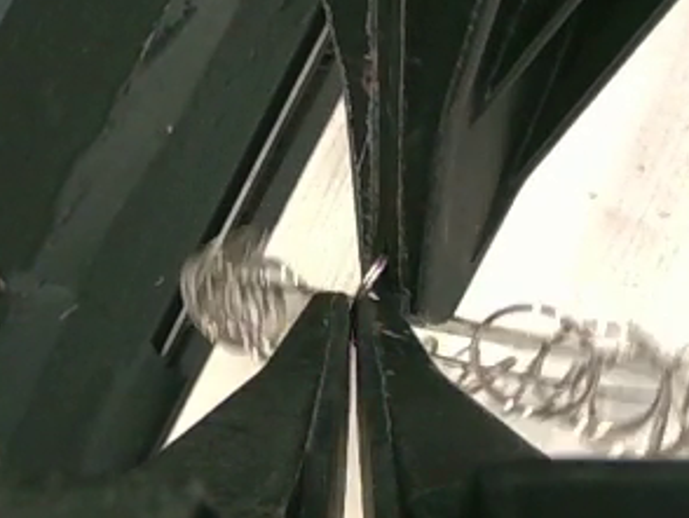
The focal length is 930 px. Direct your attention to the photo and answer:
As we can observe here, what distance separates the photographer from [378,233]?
0.144m

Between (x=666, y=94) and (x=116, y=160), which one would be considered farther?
(x=116, y=160)

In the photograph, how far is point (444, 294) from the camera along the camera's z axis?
0.151m

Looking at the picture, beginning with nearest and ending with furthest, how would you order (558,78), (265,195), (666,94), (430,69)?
1. (430,69)
2. (558,78)
3. (666,94)
4. (265,195)

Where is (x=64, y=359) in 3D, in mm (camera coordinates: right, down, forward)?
(-115, 41, 384)

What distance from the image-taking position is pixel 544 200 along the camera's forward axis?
350mm

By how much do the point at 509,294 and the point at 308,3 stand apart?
147 millimetres

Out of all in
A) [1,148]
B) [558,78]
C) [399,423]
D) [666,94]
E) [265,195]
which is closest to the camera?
[399,423]

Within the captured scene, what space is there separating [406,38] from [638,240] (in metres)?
0.241

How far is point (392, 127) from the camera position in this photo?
133mm

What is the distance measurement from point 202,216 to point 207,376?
0.211 feet

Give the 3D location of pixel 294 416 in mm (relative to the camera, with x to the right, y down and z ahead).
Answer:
(-5, 16, 96)

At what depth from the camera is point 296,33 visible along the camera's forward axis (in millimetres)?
381

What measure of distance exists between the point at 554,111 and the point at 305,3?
24.8 centimetres

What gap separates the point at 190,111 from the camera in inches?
15.17

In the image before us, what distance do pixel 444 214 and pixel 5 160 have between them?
0.309m

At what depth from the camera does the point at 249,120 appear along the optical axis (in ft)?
1.249

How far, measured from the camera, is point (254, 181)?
378 millimetres

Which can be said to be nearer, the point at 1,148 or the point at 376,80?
the point at 376,80

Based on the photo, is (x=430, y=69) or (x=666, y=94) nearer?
(x=430, y=69)

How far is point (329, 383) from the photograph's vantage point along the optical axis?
0.361ft

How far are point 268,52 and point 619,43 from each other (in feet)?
0.817

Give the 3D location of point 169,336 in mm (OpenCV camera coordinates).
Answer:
(-70, 31, 379)
